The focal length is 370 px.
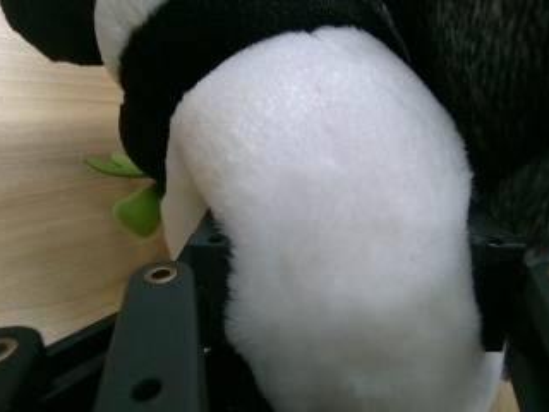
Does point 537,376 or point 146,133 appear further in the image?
point 146,133

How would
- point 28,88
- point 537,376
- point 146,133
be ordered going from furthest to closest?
point 28,88, point 146,133, point 537,376

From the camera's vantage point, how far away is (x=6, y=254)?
0.564 feet

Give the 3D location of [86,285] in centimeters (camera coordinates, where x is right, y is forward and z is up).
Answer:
(-8.8, 18.1, -3.8)

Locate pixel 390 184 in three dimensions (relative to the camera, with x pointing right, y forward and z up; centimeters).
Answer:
(2.4, 7.5, 0.4)

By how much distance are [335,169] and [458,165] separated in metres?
0.029

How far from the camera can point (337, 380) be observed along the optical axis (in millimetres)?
72

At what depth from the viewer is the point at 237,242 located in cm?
7.8

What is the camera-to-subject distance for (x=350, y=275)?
0.236 ft

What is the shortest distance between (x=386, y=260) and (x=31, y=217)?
0.181 metres

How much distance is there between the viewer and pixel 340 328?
0.234ft

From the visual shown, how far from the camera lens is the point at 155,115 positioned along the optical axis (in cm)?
11.0

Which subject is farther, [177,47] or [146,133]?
[146,133]

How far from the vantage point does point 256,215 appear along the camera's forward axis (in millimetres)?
77

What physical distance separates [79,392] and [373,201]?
6.3 cm

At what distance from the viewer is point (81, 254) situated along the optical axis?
188mm

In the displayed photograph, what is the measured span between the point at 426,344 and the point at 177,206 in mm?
70
